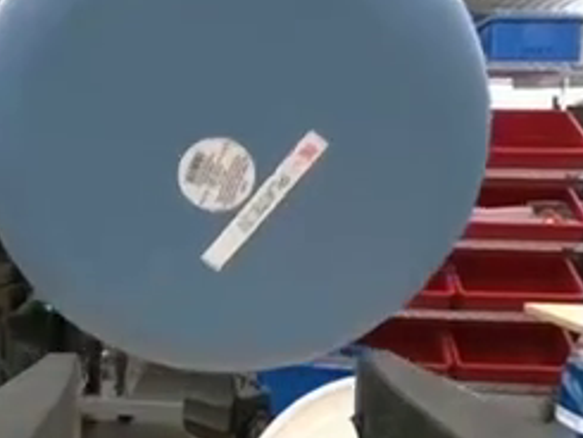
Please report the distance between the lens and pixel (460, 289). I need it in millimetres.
About 3767 millimetres from the camera.
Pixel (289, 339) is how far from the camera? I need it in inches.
16.3 inches, roughly.
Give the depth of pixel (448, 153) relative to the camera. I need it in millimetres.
396 millimetres or so.
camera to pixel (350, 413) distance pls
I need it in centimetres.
The depth is 48.8 centimetres.
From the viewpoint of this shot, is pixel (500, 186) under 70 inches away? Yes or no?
no
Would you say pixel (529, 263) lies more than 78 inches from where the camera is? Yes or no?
yes
